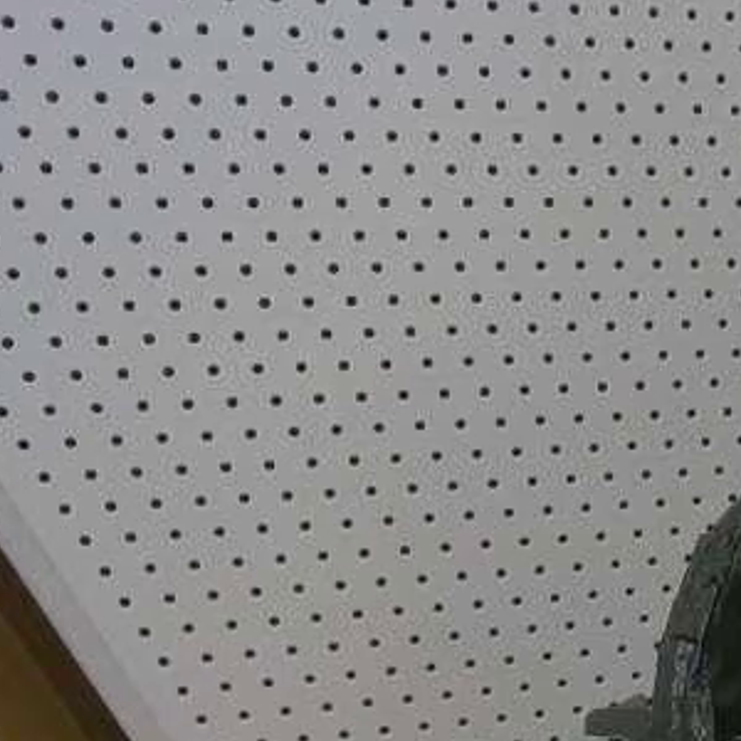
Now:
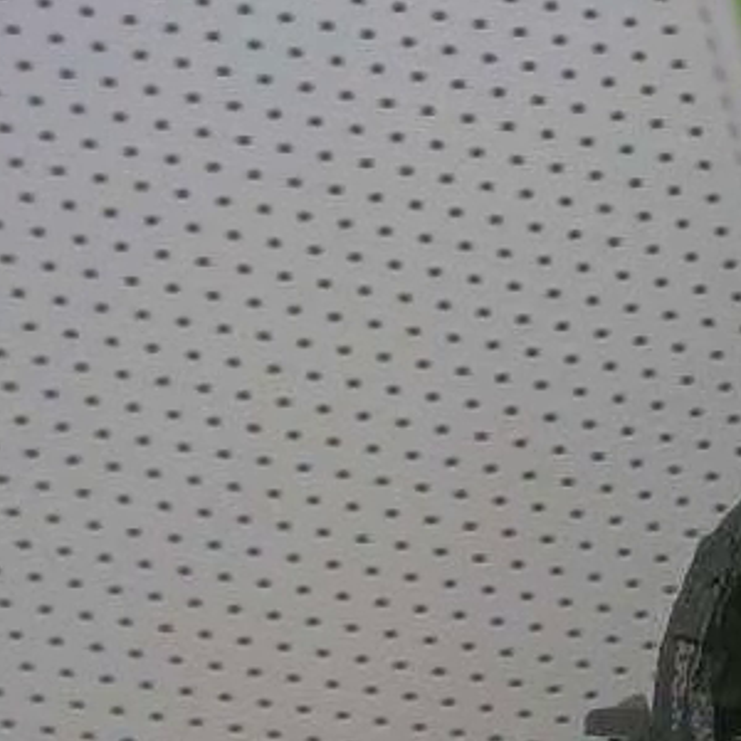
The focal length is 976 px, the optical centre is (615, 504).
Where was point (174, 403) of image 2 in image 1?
[438, 199]
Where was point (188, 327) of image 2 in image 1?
[439, 114]
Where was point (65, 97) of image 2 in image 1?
out of view
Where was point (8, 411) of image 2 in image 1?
[265, 235]
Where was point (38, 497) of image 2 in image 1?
[314, 323]
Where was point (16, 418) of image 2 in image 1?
[275, 242]
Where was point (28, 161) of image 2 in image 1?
out of view
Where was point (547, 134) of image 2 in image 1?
out of view
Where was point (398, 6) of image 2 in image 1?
out of view
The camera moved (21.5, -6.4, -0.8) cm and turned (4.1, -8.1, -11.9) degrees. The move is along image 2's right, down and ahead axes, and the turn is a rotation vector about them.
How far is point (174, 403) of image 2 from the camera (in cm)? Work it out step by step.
Match in image 1: (438, 199)
Lens distortion: small
Corrected for the turn = (438, 199) rotated by (-4.1, 8.1, 11.9) degrees = (636, 262)
Parallax in x = 636 - 174 = 462 px
Pixels from centre = 636 - 615 = 21 px
Depth = (focal length * move right - pixels from centre * move ahead) / parallax = (976 * 21.5 - 21 * (-0.8)) / 462 = (20984 - (-16.8)) / 462 = 21000.8 / 462 = 45.5 cm
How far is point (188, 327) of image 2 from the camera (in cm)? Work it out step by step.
Match in image 1: (439, 114)
Lens distortion: small
Corrected for the turn = (439, 114) rotated by (-4.1, 8.1, 11.9) degrees = (654, 183)
Parallax in x = 654 - 188 = 466 px
Pixels from centre = 654 - 615 = 39 px
Depth = (focal length * move right - pixels from centre * move ahead) / parallax = (976 * 21.5 - 39 * (-0.8)) / 466 = (20984 - (-31.2)) / 466 = 21015.2 / 466 = 45.1 cm
